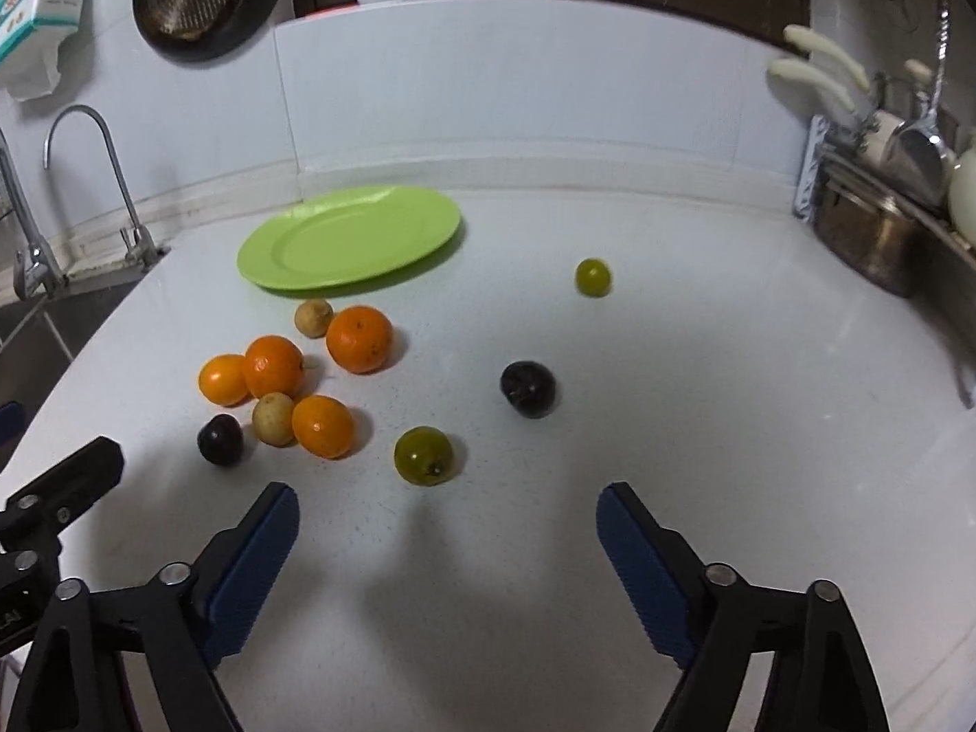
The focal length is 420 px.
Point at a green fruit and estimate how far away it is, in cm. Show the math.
Pixel: (424, 450)
Edge pixels: (394, 456), (454, 456)
Size in pixels = 454 - 394 = 60 px
Actual size ~ 2.7 cm
Depth = focal length * actual size / size in pixels = 420 * 2.7 / 60 = 18.9 cm
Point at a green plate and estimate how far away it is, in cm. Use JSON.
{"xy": [347, 236], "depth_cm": 40.2}
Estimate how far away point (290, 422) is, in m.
0.21
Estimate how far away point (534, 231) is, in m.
0.39
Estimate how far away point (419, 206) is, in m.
0.42
